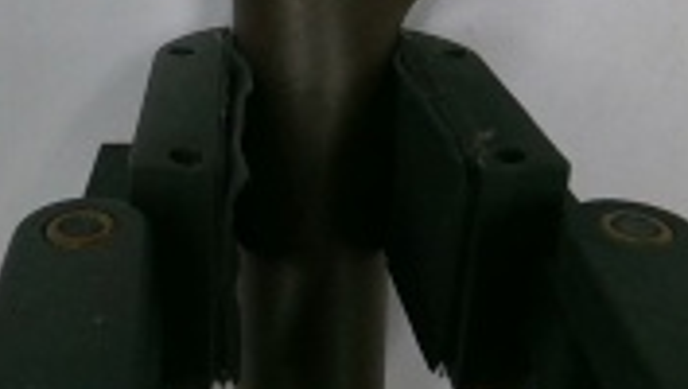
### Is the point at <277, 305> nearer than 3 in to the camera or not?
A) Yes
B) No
B

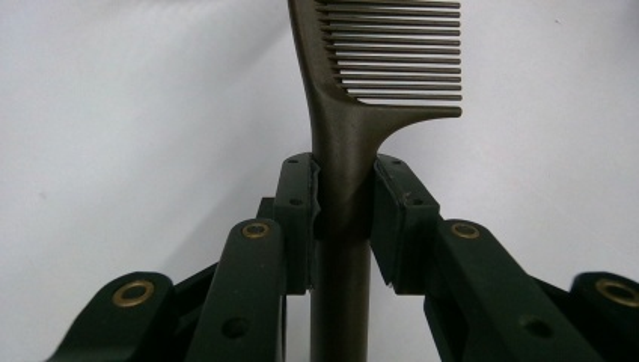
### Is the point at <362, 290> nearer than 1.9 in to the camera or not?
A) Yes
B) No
B

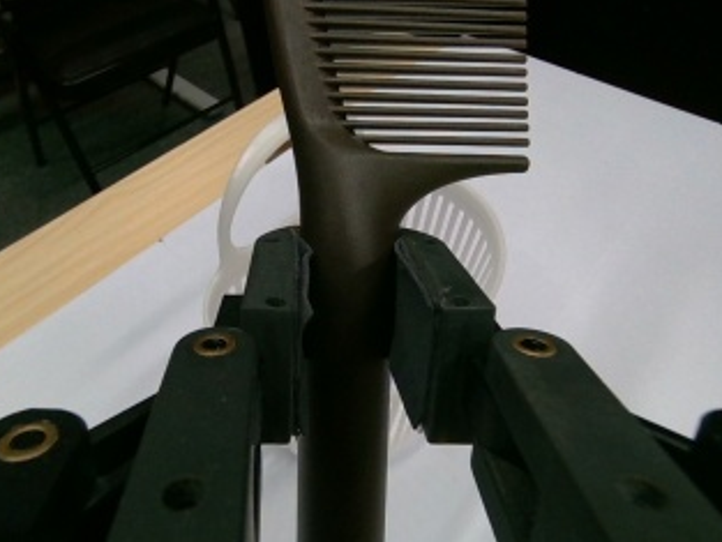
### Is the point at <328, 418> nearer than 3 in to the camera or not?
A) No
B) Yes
A

